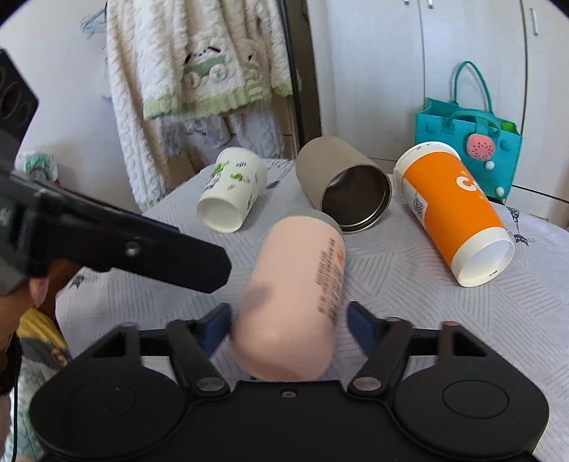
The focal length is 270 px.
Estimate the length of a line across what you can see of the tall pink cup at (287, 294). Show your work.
Physical size ≈ 4.9 cm
Endpoints: (246, 289), (338, 302)
Apparent size = √((338 - 246)² + (302 - 289)²) = 93 px
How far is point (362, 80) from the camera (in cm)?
68.8
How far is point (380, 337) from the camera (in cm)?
8.9
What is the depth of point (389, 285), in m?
0.20
